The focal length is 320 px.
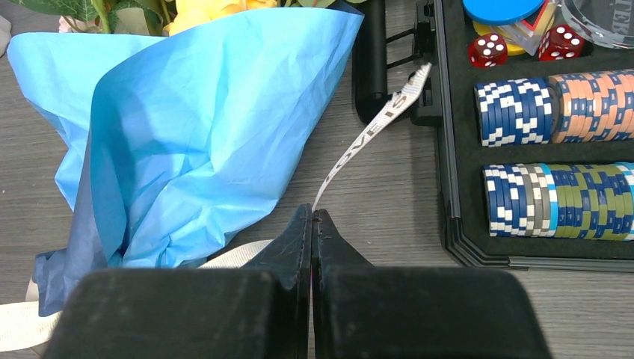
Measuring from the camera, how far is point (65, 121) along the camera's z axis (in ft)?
0.627

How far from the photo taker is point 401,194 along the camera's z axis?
240 mm

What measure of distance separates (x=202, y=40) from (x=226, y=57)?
16 mm

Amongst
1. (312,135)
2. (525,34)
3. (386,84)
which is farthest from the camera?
(312,135)

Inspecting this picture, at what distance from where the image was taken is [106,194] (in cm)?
16.1

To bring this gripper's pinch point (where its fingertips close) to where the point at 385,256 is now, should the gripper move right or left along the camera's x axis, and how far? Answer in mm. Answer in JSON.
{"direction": "right", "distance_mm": 51}

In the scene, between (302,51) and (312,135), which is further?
(312,135)

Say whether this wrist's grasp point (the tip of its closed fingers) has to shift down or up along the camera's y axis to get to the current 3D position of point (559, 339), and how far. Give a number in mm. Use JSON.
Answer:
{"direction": "down", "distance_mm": 81}

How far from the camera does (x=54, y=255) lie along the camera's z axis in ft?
0.534

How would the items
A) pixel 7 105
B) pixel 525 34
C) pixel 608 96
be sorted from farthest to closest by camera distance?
pixel 7 105 → pixel 525 34 → pixel 608 96

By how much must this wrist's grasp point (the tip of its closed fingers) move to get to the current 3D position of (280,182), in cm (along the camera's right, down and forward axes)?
(-2.1, -1.6, 5.1)

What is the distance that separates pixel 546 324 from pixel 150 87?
10.95 inches

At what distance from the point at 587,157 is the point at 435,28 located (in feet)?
0.390

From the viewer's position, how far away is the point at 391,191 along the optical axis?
0.243 m

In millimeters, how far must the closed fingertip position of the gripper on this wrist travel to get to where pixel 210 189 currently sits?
76

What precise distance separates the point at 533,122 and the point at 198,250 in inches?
7.96

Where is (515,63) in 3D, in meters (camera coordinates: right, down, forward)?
(0.120, -0.071, 0.195)

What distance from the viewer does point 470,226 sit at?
0.177 metres

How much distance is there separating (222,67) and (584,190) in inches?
7.76

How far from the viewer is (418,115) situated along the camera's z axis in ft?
0.673

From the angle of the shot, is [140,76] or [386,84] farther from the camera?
[386,84]

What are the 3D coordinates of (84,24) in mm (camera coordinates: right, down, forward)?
(-180, -120, 246)

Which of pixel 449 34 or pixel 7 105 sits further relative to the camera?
pixel 7 105

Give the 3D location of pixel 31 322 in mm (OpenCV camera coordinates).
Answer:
(-145, 72, 162)

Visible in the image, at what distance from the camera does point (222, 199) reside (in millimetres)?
202

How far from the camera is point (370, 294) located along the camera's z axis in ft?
0.109

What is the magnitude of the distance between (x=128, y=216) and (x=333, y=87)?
14.6 centimetres
